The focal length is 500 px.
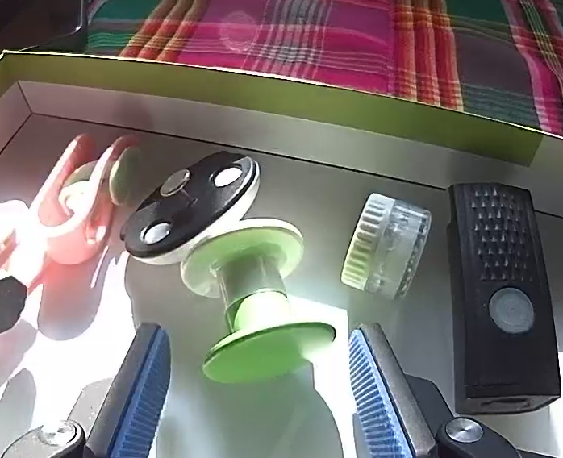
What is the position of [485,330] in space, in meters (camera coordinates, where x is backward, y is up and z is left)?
(-0.115, -0.025, -0.051)

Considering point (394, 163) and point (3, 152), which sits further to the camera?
point (3, 152)

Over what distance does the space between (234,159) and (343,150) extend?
0.124 ft

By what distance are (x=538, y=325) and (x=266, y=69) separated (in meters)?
0.15

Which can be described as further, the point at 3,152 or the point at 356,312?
the point at 3,152

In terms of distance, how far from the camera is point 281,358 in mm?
116

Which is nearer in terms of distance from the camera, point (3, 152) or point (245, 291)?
point (245, 291)

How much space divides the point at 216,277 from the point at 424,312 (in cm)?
6.1

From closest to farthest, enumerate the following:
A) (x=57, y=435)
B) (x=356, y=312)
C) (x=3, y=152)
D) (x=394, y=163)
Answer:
(x=57, y=435) → (x=356, y=312) → (x=394, y=163) → (x=3, y=152)

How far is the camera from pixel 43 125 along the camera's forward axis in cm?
19.1

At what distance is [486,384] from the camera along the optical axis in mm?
108

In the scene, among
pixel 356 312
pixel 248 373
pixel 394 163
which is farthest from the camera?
pixel 394 163

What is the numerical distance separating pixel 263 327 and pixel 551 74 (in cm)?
19.3

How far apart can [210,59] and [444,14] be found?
0.13m

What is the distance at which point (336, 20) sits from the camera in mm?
232

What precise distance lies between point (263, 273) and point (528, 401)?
0.07 meters

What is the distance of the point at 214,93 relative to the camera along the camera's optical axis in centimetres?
16.1

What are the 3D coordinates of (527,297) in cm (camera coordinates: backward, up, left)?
(-11.9, -1.8, -6.5)

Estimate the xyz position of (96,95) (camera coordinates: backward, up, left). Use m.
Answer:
(-0.176, 0.051, 0.071)

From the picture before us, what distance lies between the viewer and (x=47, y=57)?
16.7cm

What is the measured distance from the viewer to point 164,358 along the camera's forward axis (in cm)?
11.2

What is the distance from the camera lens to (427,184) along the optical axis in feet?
0.54

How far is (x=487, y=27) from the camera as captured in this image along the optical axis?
235 mm
